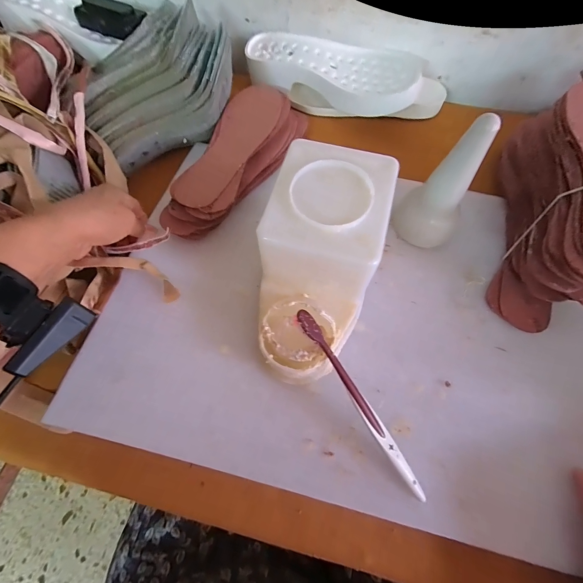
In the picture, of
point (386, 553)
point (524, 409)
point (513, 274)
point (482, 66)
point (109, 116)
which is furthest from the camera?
point (482, 66)

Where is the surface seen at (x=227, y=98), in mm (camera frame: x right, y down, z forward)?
(-88, -265, 406)

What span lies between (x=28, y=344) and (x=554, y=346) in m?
0.484

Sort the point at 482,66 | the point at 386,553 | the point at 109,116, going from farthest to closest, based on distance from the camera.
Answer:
the point at 482,66
the point at 109,116
the point at 386,553

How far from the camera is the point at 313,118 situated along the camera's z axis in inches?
17.04

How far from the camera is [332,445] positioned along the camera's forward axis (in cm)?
26.8

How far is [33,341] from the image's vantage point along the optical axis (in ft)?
0.783

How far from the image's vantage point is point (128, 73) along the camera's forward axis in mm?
395

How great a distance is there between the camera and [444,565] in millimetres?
238

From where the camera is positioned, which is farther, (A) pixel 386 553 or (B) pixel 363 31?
(B) pixel 363 31

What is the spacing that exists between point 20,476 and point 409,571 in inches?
46.64

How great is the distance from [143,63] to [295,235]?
1.197 feet

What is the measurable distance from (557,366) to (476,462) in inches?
5.12

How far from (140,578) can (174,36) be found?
2.183 ft

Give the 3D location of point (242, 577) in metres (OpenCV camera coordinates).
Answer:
(-0.051, 0.296, 0.306)

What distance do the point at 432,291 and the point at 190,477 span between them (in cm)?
30.4

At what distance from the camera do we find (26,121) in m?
0.326

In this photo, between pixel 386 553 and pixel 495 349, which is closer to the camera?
pixel 386 553

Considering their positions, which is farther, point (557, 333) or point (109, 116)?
point (109, 116)

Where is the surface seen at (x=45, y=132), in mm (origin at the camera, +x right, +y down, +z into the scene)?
(-290, -188, 347)

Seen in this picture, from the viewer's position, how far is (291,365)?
0.256 metres

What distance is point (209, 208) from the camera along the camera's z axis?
323mm

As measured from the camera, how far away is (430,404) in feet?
0.936
